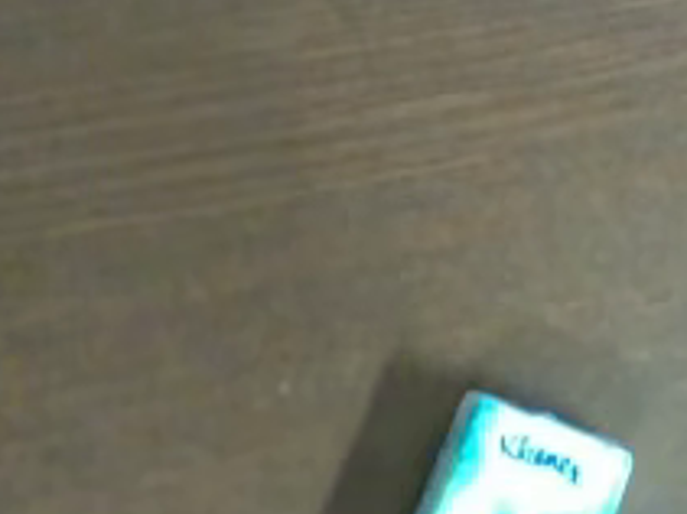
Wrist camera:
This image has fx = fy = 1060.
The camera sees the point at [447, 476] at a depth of 31.6 centimeters.
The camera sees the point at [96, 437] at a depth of 33.8 centimeters.
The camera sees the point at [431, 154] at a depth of 34.4 centimeters.
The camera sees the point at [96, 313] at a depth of 33.9 centimeters.
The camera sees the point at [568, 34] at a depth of 34.7 centimeters.
